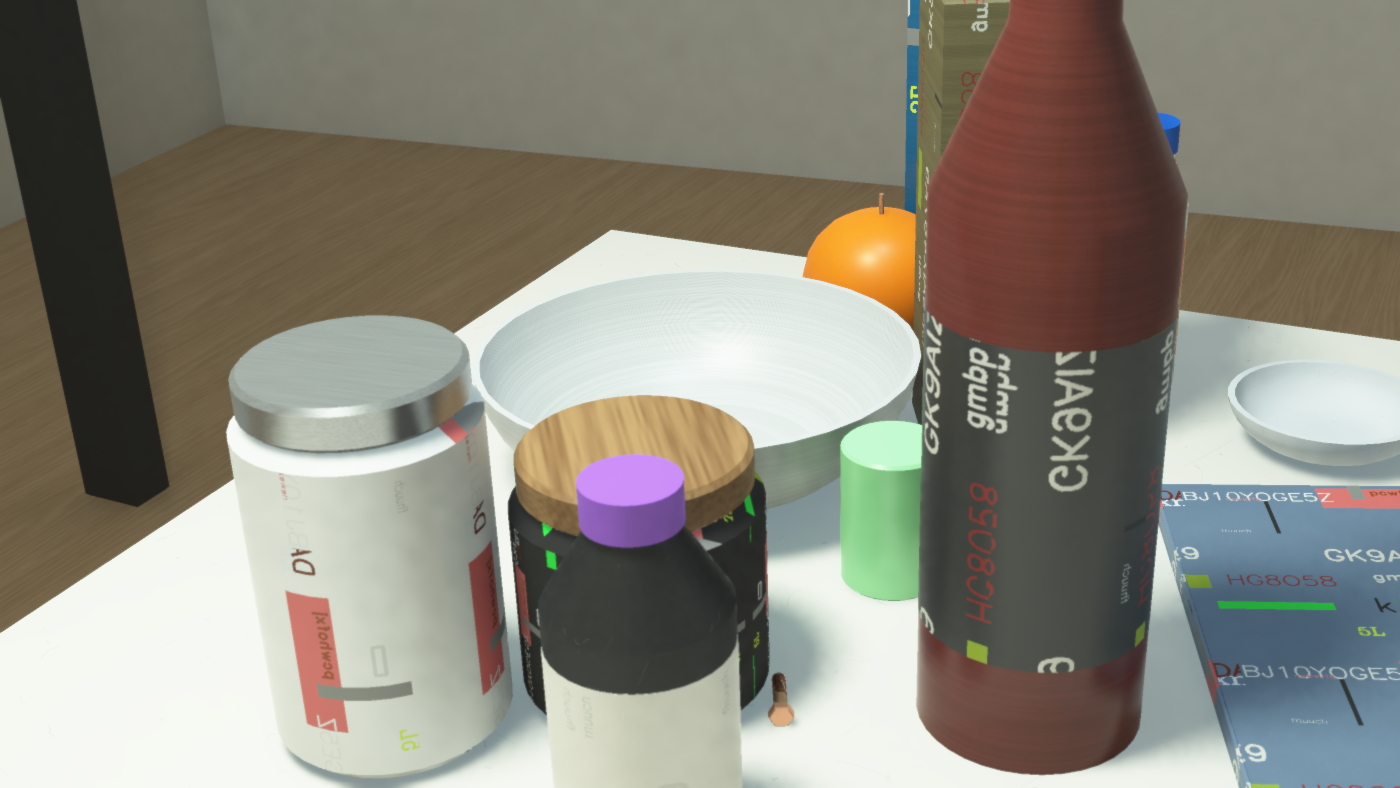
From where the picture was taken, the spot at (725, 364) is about 81.1 cm away.
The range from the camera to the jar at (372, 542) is 52.3 cm.
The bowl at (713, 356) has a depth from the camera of 81.3 cm.
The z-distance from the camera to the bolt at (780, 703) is 58.4 cm.
